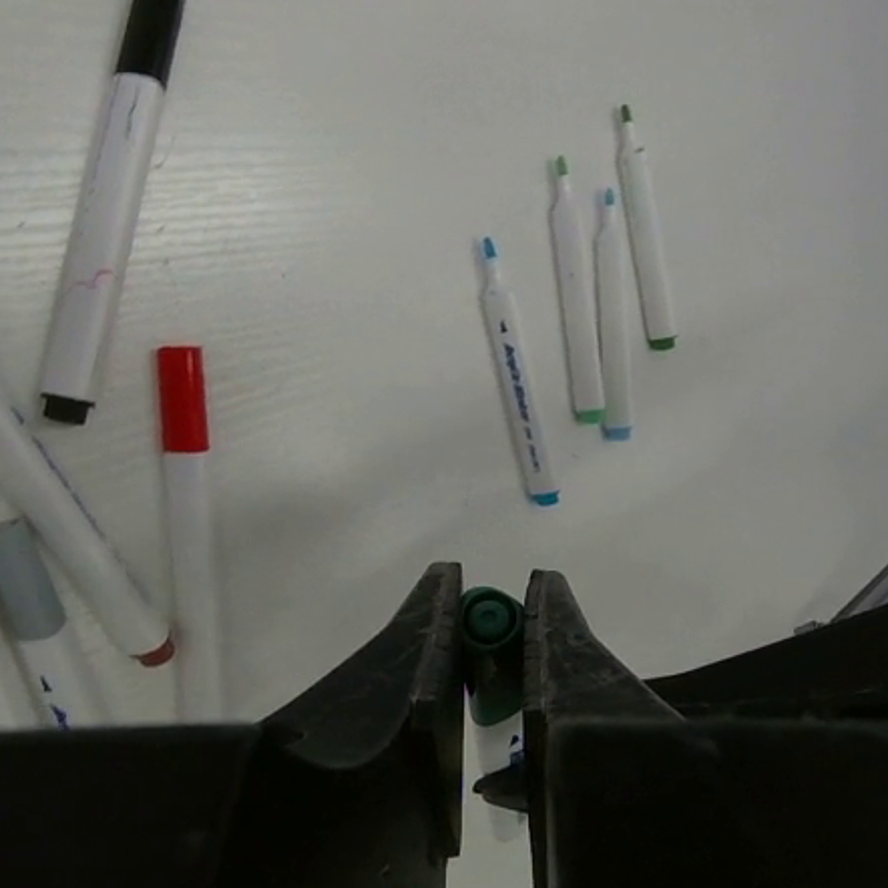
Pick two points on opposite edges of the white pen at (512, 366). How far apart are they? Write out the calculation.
True size ≈ 11.1 cm
Opposite edges: (484, 240), (544, 505)
Size in the image = √((544 - 484)² + (505 - 240)²) = 272 px
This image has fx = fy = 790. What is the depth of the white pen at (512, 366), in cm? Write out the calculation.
Distance from the camera = focal length · true size / size in the image = 790 · 11.1 / 272 = 32.2 cm
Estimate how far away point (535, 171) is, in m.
0.317
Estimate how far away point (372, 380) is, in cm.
27.3
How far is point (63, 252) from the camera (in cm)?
20.0
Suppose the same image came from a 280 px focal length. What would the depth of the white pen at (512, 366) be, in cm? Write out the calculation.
Distance from the camera = focal length · true size / size in the image = 280 · 11.1 / 272 = 11.4 cm
